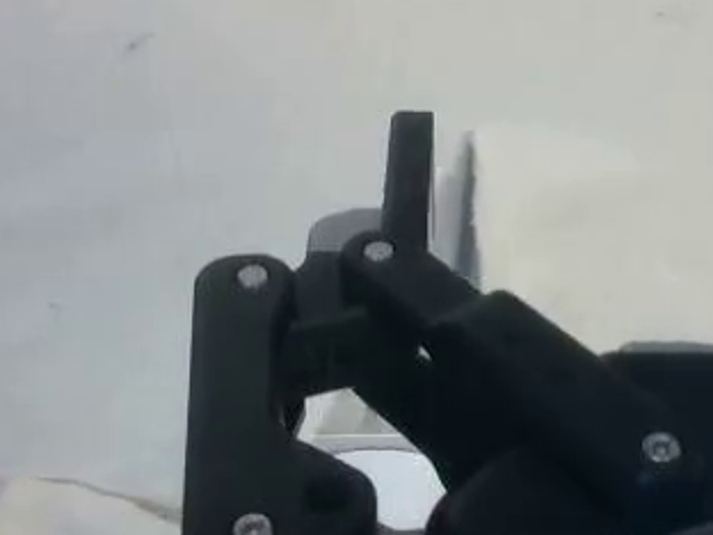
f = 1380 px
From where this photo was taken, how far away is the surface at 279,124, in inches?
Its depth is about 25.6 inches.

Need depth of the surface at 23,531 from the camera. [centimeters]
Its depth is about 83.5 centimeters.

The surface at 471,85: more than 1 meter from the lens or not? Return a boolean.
false

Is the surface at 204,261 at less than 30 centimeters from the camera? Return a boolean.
false

